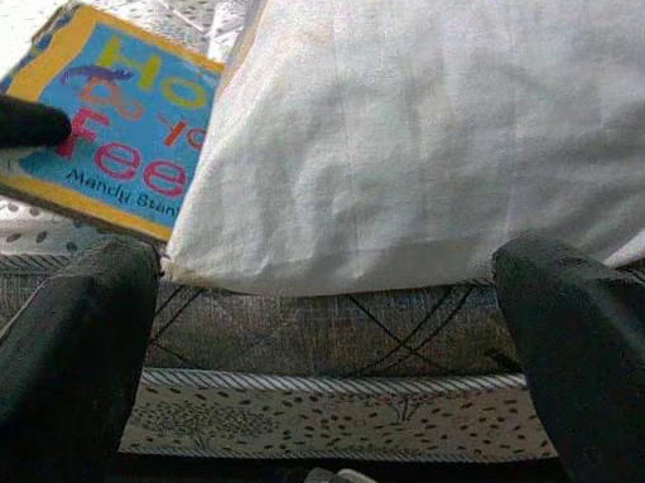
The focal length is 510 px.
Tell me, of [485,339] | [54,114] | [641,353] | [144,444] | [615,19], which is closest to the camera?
[641,353]

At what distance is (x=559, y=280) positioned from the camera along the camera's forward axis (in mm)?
82

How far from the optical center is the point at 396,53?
0.677 feet

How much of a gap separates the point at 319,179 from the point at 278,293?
0.053m

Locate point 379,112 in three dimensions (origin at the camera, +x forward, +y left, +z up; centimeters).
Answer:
(20.7, -2.3, 5.2)

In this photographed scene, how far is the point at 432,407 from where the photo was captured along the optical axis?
0.332m

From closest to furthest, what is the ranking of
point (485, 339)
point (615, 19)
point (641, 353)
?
1. point (641, 353)
2. point (615, 19)
3. point (485, 339)

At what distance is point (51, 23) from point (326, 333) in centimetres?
24.1

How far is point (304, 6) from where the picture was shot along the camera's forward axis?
22.6 centimetres

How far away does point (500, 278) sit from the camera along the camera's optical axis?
0.105 metres

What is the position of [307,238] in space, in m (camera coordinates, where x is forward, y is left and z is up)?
(0.218, 0.007, 0.001)

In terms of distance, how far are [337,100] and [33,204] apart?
152 mm

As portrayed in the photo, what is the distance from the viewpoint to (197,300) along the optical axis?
273mm

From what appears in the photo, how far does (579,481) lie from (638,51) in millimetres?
173

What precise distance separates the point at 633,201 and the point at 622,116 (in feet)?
0.117

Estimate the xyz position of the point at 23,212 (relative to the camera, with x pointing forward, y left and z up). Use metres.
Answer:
(0.298, 0.179, 0.017)

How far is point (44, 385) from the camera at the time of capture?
58mm

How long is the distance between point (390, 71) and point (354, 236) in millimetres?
69

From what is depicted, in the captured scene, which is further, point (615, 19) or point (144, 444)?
point (144, 444)

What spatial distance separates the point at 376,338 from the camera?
0.911 ft

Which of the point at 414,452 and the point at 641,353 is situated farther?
the point at 414,452

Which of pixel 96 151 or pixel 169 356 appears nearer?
pixel 96 151

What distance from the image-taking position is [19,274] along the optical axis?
10.68 inches
